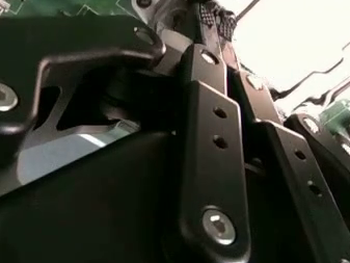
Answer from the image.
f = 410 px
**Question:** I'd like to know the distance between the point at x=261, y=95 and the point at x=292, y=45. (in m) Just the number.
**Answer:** 0.032

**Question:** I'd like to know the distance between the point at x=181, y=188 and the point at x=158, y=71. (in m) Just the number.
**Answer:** 0.055

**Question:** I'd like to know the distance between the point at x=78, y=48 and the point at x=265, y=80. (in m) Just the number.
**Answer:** 0.087

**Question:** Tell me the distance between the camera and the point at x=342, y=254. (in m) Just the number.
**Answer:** 0.080

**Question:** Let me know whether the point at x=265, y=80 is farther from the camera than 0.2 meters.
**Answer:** No.

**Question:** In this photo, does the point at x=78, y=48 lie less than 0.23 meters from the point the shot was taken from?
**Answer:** Yes.

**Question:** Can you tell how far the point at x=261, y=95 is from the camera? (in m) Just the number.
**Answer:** 0.132

